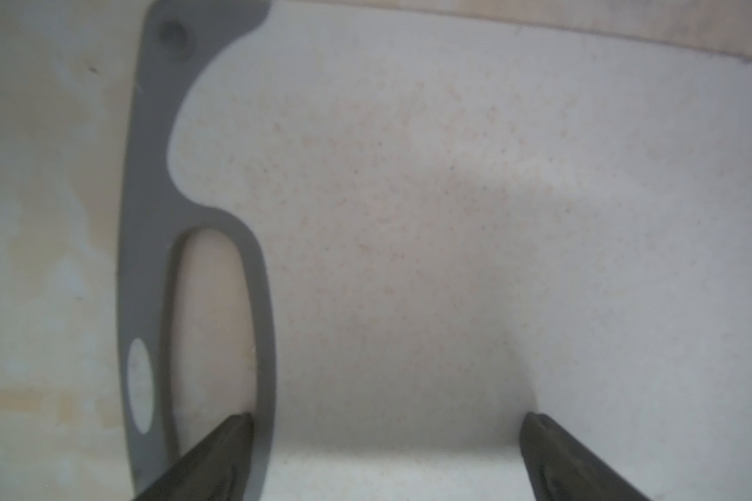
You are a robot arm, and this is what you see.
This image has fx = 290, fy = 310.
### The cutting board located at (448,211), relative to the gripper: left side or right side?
right

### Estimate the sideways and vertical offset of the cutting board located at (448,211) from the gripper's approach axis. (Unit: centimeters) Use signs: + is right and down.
2.0, -6.2

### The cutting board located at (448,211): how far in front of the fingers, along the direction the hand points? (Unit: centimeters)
1.6

